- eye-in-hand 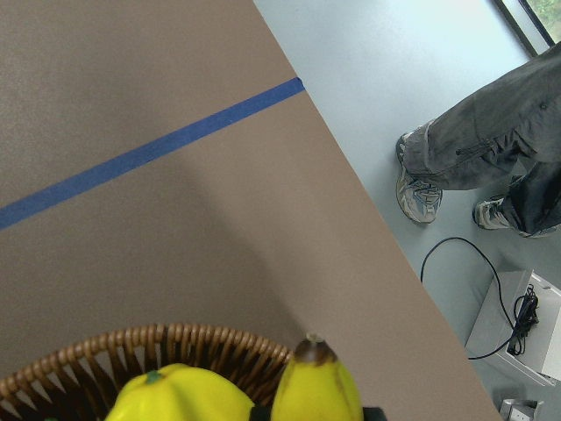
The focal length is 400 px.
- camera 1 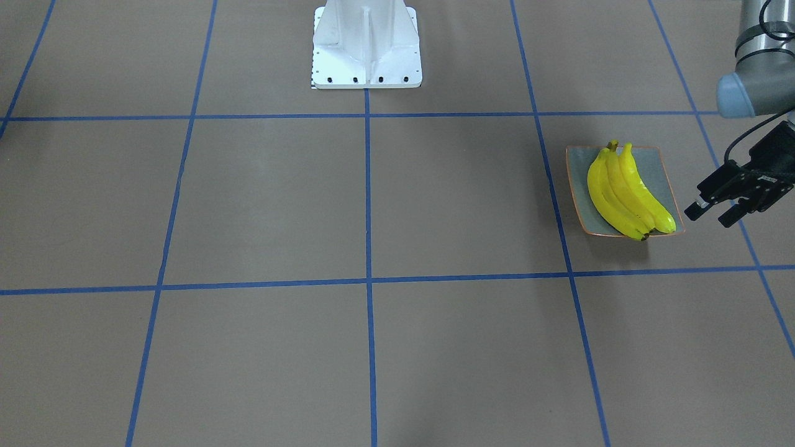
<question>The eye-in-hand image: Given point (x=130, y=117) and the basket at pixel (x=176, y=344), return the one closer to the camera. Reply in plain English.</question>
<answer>It looks like the basket at pixel (x=176, y=344) is nearer.</answer>
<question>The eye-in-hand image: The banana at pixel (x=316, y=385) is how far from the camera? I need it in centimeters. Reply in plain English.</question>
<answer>12.2 centimeters, roughly.</answer>
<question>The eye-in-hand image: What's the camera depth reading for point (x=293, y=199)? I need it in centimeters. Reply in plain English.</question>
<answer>Looks like 24.4 centimeters.</answer>
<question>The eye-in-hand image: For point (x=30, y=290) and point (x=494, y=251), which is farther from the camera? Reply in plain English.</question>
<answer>point (x=494, y=251)</answer>
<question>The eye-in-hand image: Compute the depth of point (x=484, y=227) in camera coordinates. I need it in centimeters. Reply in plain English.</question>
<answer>128.7 centimeters.</answer>
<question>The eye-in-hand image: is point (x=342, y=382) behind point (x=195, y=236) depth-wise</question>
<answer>nope</answer>
